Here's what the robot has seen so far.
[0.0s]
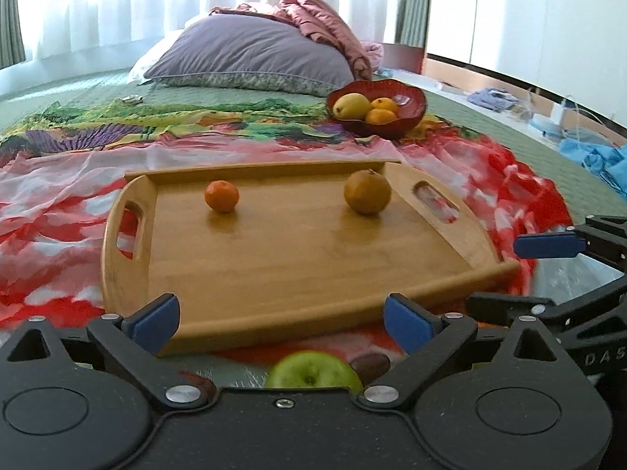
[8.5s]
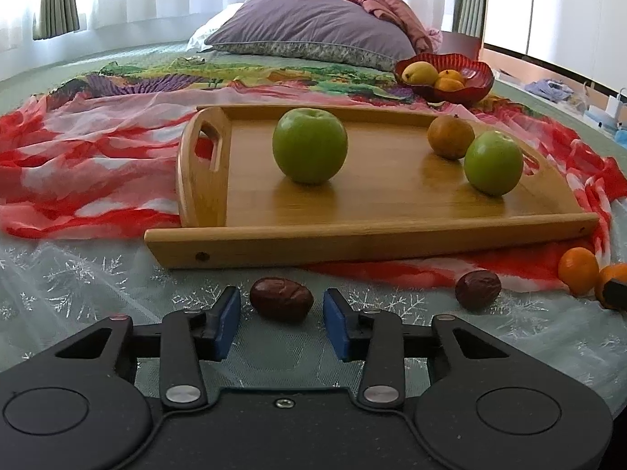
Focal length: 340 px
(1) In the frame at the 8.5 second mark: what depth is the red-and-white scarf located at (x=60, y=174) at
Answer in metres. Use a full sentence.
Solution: Relative to the camera, the red-and-white scarf located at (x=60, y=174) sits at a depth of 0.242 m.
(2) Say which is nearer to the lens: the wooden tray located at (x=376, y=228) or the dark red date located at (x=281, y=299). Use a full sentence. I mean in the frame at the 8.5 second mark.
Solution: The nearer to the camera, of the wooden tray located at (x=376, y=228) and the dark red date located at (x=281, y=299), is the dark red date.
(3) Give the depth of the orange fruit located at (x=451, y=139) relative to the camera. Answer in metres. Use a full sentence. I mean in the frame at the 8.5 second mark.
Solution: From where the picture was taken, the orange fruit located at (x=451, y=139) is about 0.302 m away.
